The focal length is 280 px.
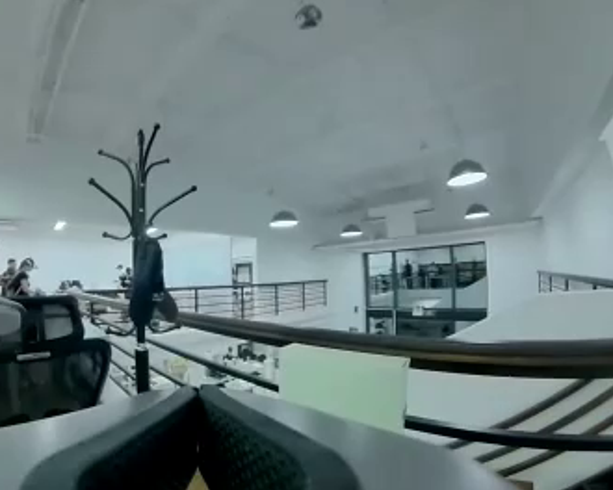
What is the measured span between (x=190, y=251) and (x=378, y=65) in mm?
5325

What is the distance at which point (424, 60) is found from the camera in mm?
3151

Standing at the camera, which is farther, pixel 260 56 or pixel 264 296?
pixel 264 296

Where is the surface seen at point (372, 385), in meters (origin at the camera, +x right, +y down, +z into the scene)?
(0.124, 0.238, 0.482)

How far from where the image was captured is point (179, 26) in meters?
2.129

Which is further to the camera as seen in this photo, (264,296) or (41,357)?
(264,296)

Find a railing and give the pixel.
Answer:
[495,351]

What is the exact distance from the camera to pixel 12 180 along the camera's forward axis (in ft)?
8.702

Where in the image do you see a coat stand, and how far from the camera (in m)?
(143, 266), 0.741 m

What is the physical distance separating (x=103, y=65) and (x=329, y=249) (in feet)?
21.086

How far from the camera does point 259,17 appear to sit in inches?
89.54

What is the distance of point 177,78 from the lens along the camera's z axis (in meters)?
2.813

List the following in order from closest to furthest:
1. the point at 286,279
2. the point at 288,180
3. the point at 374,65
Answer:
the point at 374,65
the point at 288,180
the point at 286,279

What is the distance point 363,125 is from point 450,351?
14.365ft

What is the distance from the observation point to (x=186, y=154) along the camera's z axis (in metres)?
4.573

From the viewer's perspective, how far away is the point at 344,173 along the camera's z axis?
243.65 inches

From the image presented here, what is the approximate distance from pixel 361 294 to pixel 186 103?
21.466 feet

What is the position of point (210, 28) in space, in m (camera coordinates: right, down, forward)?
(-0.767, -2.136, 2.257)

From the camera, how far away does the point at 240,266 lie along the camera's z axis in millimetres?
6633
